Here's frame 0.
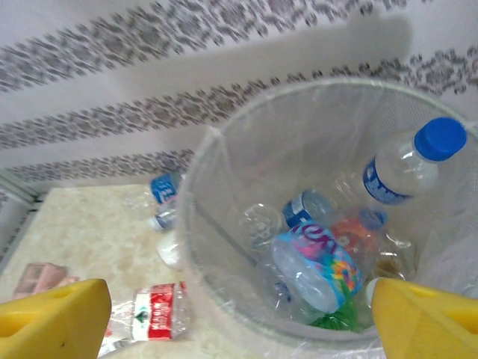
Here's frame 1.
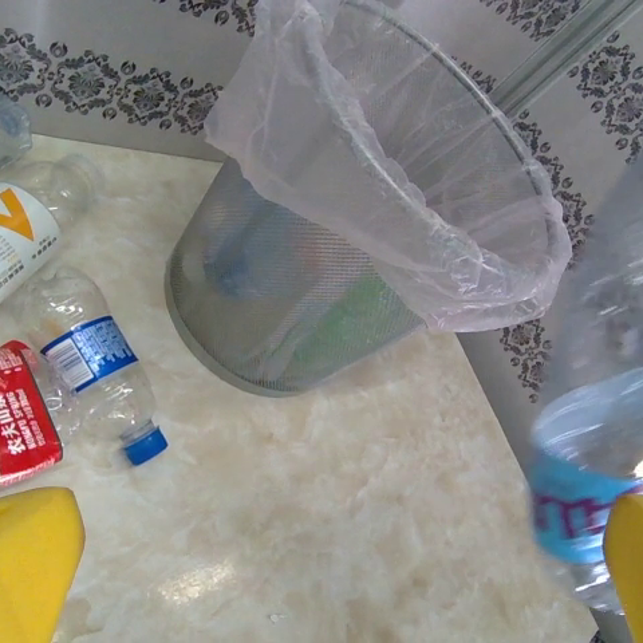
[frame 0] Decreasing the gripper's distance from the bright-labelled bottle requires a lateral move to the right.
